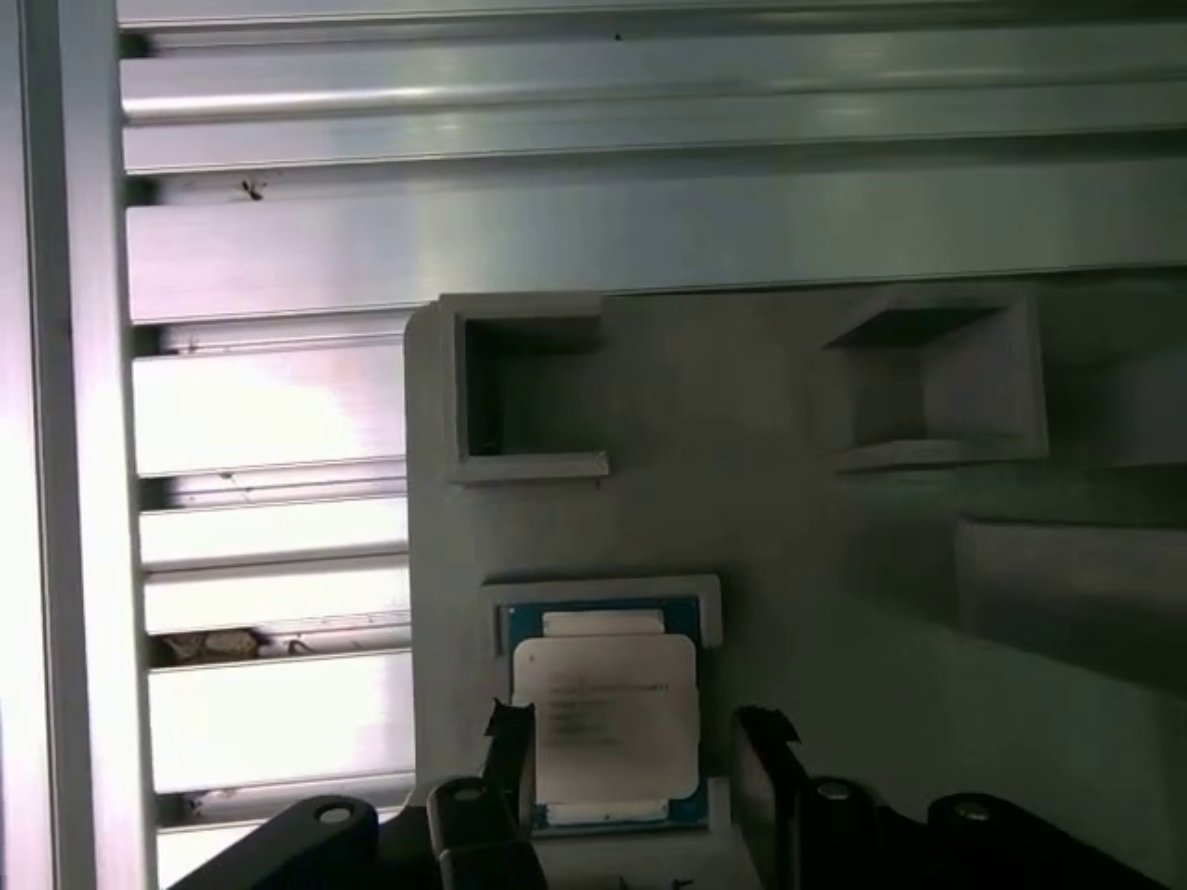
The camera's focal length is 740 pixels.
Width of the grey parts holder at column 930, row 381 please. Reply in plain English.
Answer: About 2.0 inches, judging by the image.
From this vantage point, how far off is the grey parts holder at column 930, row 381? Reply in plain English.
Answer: It's about 7.4 inches away.
